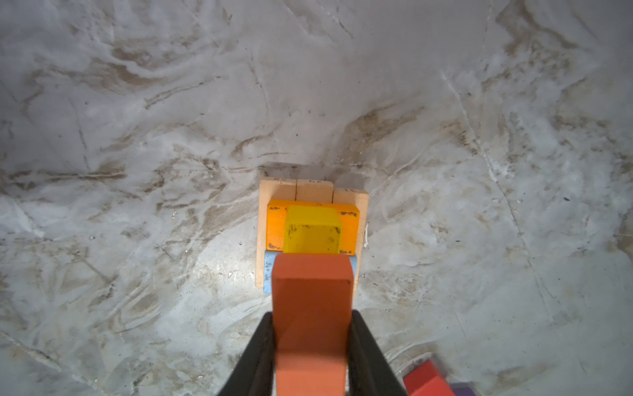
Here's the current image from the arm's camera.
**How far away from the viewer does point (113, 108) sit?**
0.146 metres

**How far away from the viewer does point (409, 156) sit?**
0.160 metres

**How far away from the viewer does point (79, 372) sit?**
0.191 metres

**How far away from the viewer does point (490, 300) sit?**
0.190 metres

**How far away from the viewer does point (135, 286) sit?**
0.175 metres

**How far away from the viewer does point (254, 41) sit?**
0.141 metres

